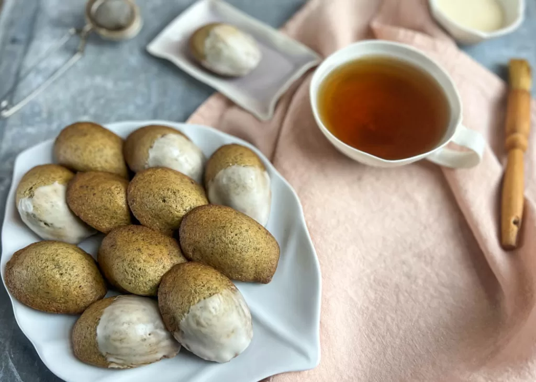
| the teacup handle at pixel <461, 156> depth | 534 mm |
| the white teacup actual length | 134 mm |
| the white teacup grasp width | 89 mm |
